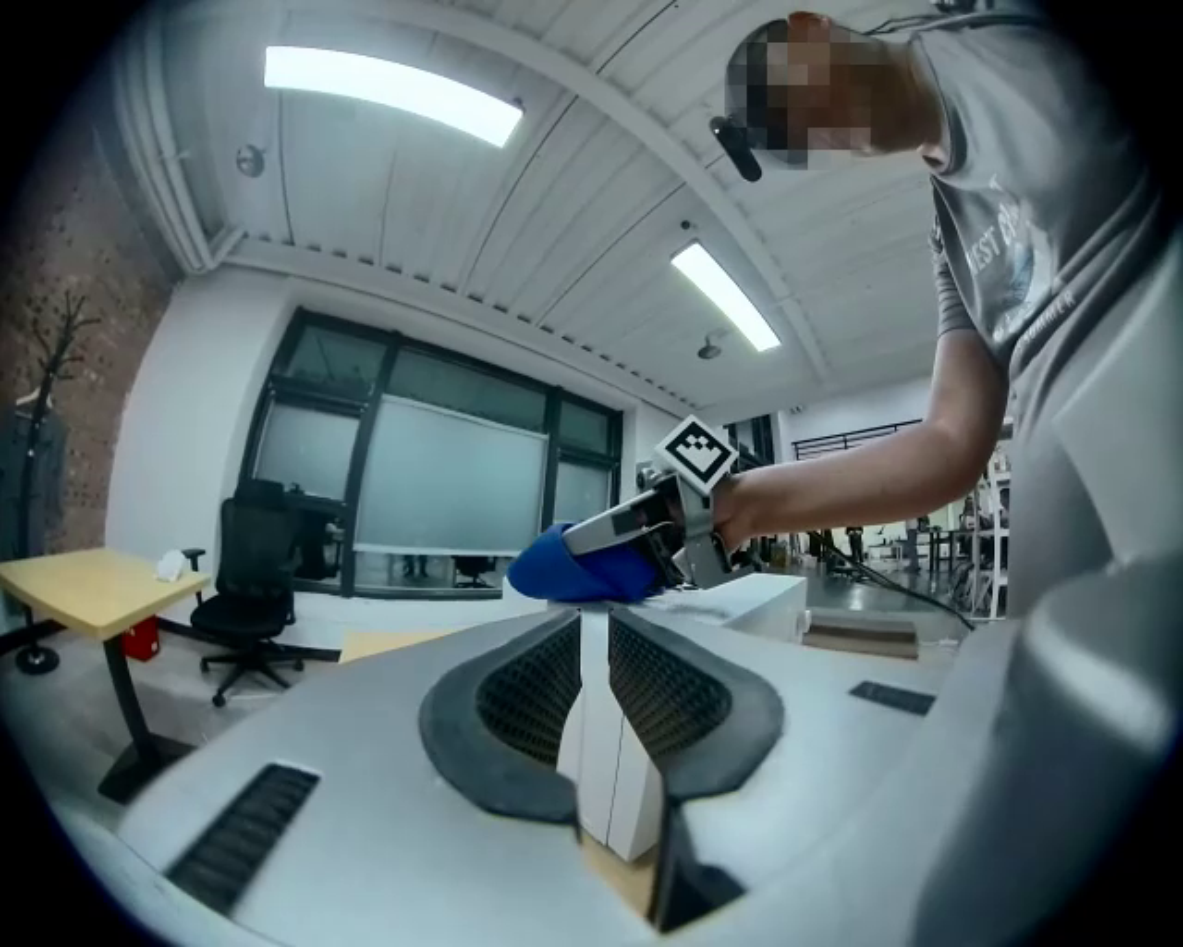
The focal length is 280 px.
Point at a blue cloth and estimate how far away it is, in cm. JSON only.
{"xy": [614, 574], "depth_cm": 26.1}
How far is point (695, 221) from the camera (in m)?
1.359
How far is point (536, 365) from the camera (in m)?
2.696
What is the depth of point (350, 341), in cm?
189.3
